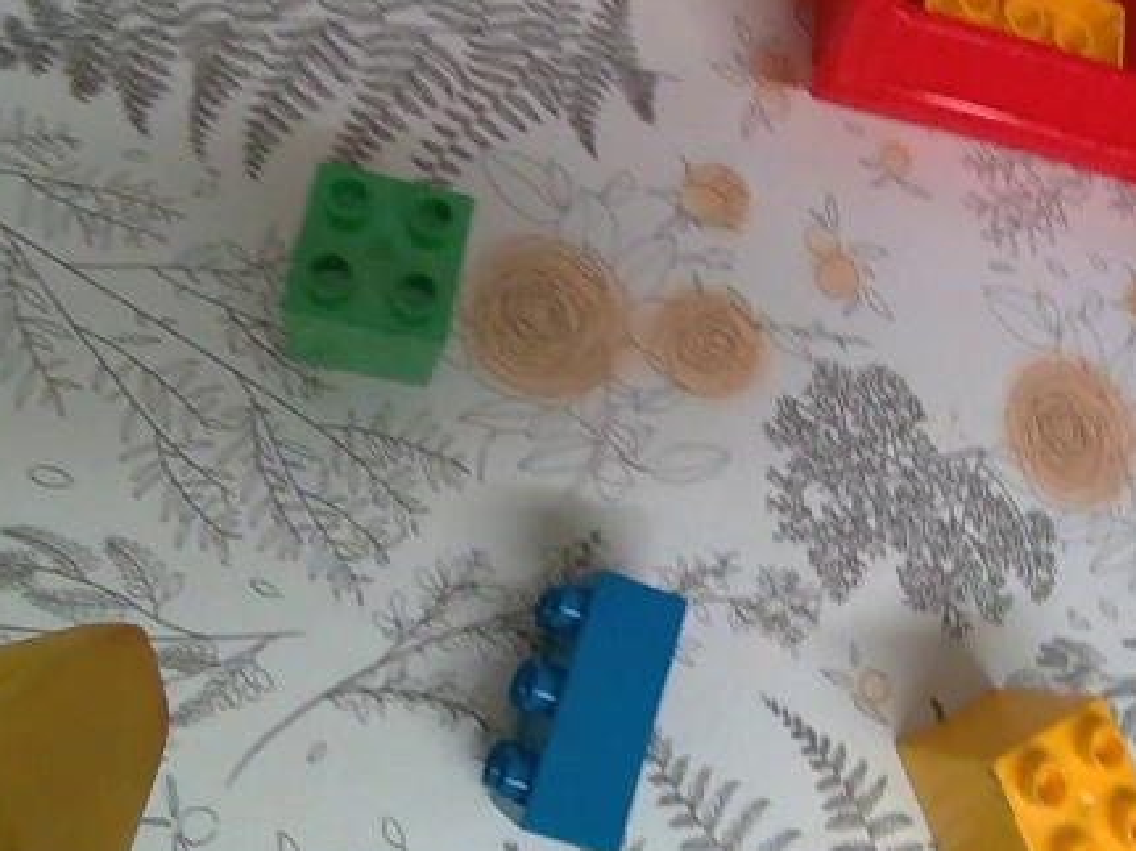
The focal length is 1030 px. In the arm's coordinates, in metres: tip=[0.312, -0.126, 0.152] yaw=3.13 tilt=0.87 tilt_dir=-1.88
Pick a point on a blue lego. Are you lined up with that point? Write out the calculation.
Blue lego: at (586, 699)
Where the gripper would land, going straight down: (459, 683)
Gap right in the picture ≈ 0.019 m
Gap up in the picture ≈ -0.003 m
Picture right, in the arm's axes = (cos(yaw), sin(yaw)) = (cos(3.13), sin(3.13)) = (-1.000, 0.012)
Picture up, in the arm's axes = (-sin(yaw), cos(yaw)) = (-0.012, -1.000)
Move = gap right × picture right + gap up × picture up = 0.019 × (-1.000, 0.012) + (-0.003) × (-0.012, -1.000) = (-0.019, 0.003) m
Goal = tip + move = (0.312, -0.126) + (-0.019, 0.003) = (0.293, -0.123) m
Distance to move = √((-0.019)² + 0.003²) = 0.019 m
Lined up (within 0.02 m)? 0.019 < 0.02, so yes
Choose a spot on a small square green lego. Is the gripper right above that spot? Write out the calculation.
Small square green lego: at (375, 262)
Where the gripper would land, going straight down: (459, 683)
Gap right in the picture ≈ -0.026 m
Gap up in the picture ≈ 0.076 m
Picture right, in the arm's axes = (cos(yaw), sin(yaw)) = (cos(3.13), sin(3.13)) = (-1.000, 0.012)
Picture up, in the arm's axes = (-sin(yaw), cos(yaw)) = (-0.012, -1.000)
Move = gap right × picture right + gap up × picture up = -0.026 × (-1.000, 0.012) + 0.076 × (-0.012, -1.000) = (0.025, -0.076) m
Goal = tip + move = (0.312, -0.126) + (0.025, -0.076) = (0.337, -0.202) m
Distance to move = √(0.025² + (-0.076)²) = 0.080 m
Lined up (within 0.02 m)? 0.080 ≥ 0.02, so no
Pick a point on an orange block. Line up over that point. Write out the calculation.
Orange block: at (1026, 783)
Where the gripper would land, going straight down: (459, 683)
Gap right in the picture ≈ 0.107 m
Gap up in the picture ≈ -0.020 m
Picture right, in the arm's axes = (cos(yaw), sin(yaw)) = (cos(3.13), sin(3.13)) = (-1.000, 0.012)
Picture up, in the arm's axes = (-sin(yaw), cos(yaw)) = (-0.012, -1.000)
Move = gap right × picture right + gap up × picture up = 0.107 × (-1.000, 0.012) + (-0.020) × (-0.012, -1.000) = (-0.107, 0.021) m
Goal = tip + move = (0.312, -0.126) + (-0.107, 0.021) = (0.205, -0.105) m
Distance to move = √((-0.107)² + 0.021²) = 0.109 m
Lined up already (within 0.02 m)? 0.109 ≥ 0.02, so no
